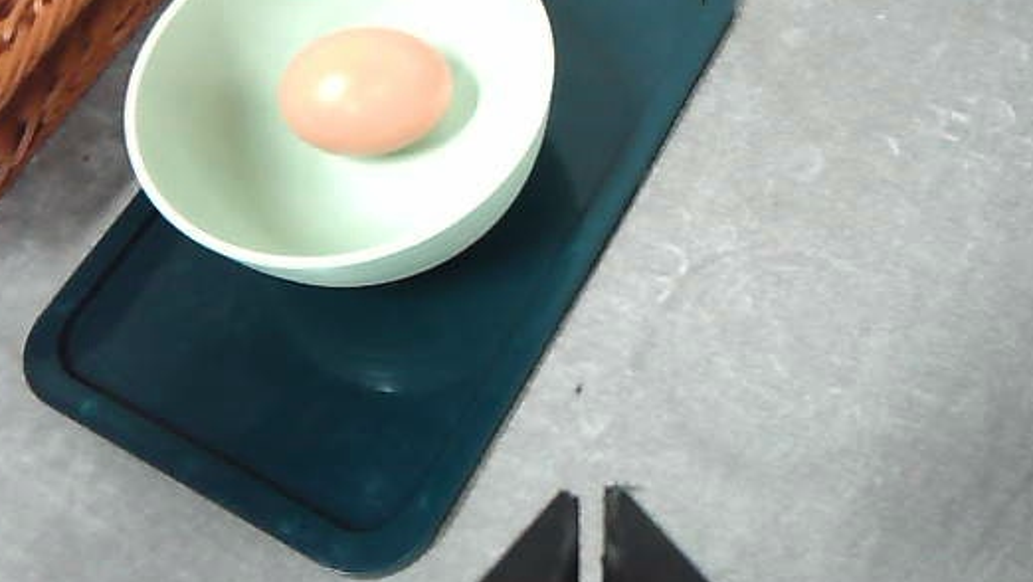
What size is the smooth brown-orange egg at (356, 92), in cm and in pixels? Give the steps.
Physical size ≈ 5.8 cm
Edges: (280, 92), (450, 92)
Size in the image = 450 - 280 = 170 px
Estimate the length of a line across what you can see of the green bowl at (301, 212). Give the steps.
Physical size ≈ 13.0 cm
Edges: (139, 54), (541, 134)
Size in the image = sqrt((541 - 139)^2 + (134 - 54)^2) = 410 px
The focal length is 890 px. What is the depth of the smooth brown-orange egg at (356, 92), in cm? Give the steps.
Distance from the camera = focal length * physical size / size in the image = 890 * 5.8 / 170 = 30.4 cm
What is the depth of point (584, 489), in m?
0.29
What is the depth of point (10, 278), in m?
0.33
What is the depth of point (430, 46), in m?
0.32
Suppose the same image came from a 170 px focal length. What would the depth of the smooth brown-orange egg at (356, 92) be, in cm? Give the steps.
Distance from the camera = focal length * physical size / size in the image = 170 * 5.8 / 170 = 5.8 cm
